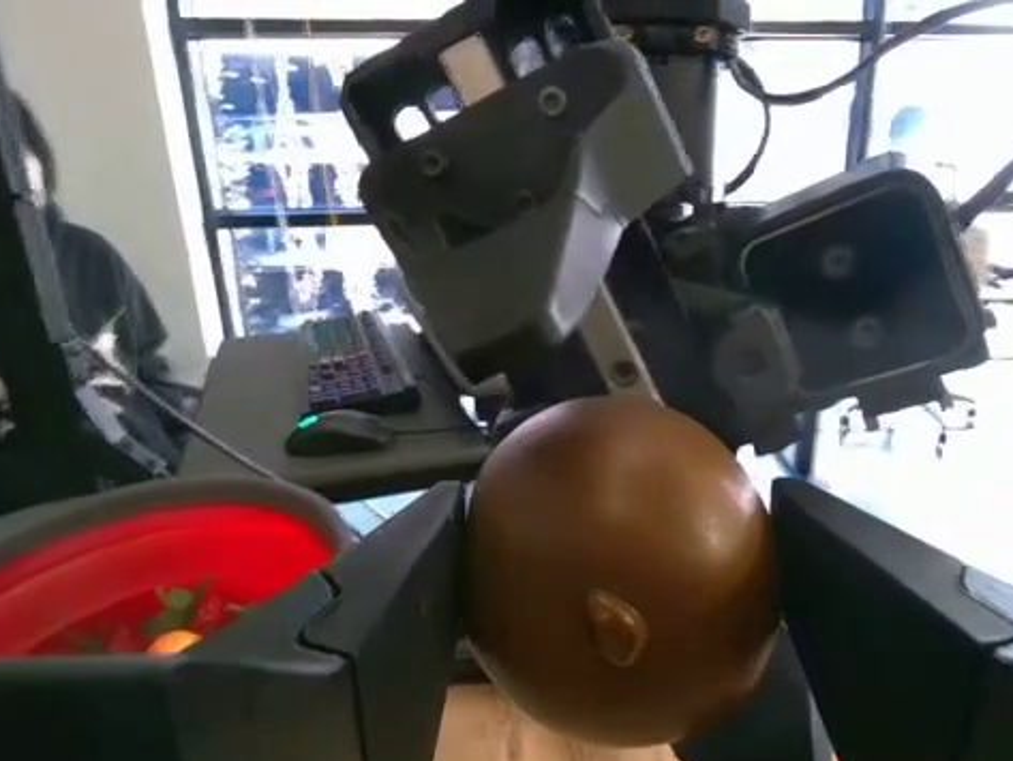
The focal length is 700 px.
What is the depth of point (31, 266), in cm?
42.8
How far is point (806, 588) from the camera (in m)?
0.090
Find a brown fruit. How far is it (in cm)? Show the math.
Pixel: (622, 549)
Edge pixels: (467, 571), (774, 571)
Size in the image = 774 - 467 = 307 px
Physical size ≈ 4.1 cm
Distance = focal length × physical size / size in the image = 700 × 4.1 / 307 = 9.3 cm
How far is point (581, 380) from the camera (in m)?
0.161
